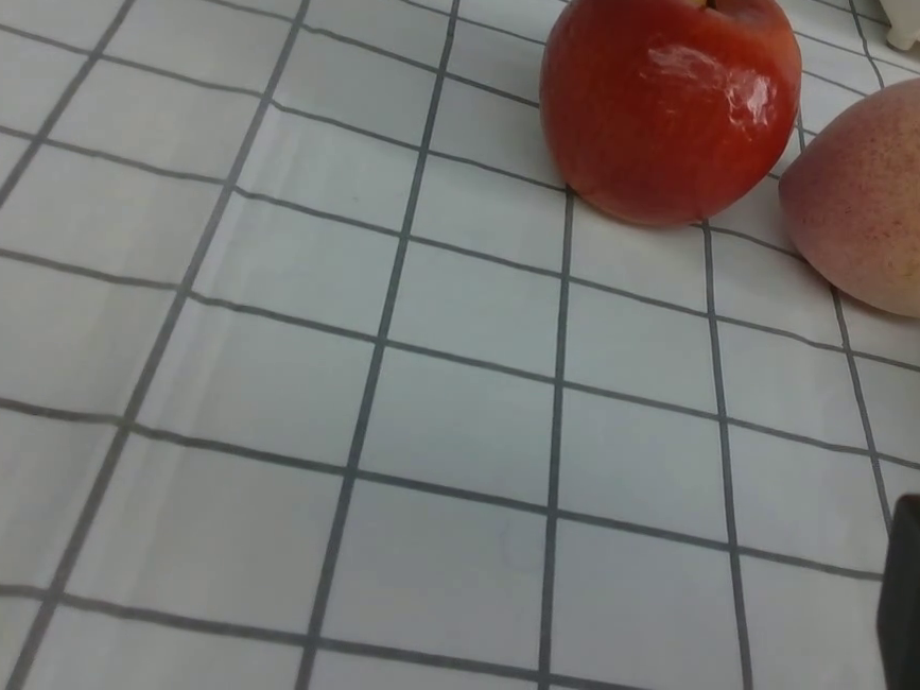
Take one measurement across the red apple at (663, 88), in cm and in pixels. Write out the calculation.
Physical span ≈ 7.2 cm
Edge pixels: (540, 85), (798, 93)
Span in pixels = sqrt((798 - 540)^2 + (93 - 85)^2) = 258 px
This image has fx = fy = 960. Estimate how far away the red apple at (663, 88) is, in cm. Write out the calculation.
Depth = focal length * physical span / span in pixels = 960 * 7.2 / 258 = 26.8 cm
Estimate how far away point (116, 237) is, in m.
0.224
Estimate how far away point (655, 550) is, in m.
0.221
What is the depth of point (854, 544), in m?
0.243
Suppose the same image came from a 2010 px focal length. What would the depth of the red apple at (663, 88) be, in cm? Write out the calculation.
Depth = focal length * physical span / span in pixels = 2010 * 7.2 / 258 = 56.1 cm
